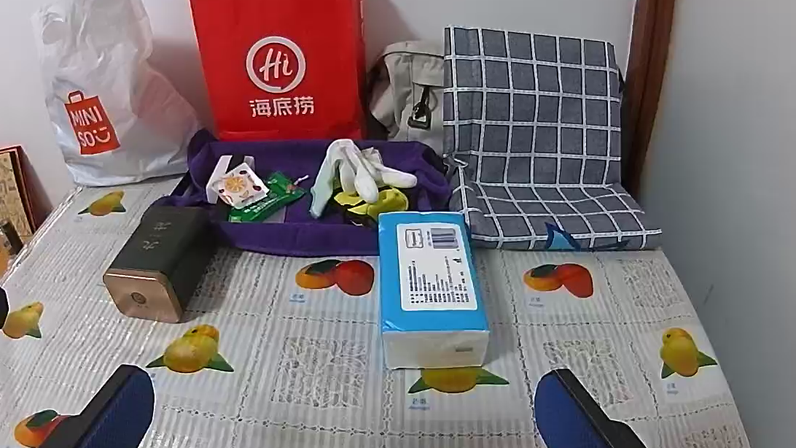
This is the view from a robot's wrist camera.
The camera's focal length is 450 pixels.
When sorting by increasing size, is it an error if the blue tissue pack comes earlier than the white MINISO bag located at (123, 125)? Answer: No
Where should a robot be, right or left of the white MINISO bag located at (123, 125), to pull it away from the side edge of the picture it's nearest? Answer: Right
